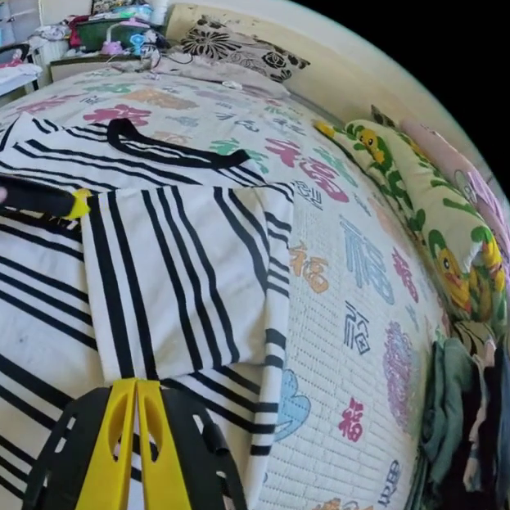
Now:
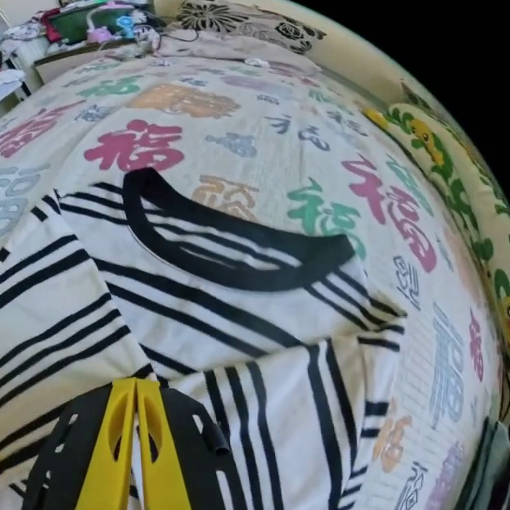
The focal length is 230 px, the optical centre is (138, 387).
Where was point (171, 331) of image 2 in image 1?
[122, 177]
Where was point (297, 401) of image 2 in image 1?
[210, 213]
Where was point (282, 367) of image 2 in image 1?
[196, 196]
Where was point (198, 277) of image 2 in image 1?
[143, 160]
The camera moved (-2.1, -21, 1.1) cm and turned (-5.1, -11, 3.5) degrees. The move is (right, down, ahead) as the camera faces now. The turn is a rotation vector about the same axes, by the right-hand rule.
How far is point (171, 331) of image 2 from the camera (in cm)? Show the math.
Same point in image 1: (122, 177)
Lens distortion: too large to triangulate
Estimated depth ≈ 16.4 cm
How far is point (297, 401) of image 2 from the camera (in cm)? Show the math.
Same point in image 1: (210, 213)
Lens distortion: too large to triangulate
Estimated depth ≈ 14.6 cm
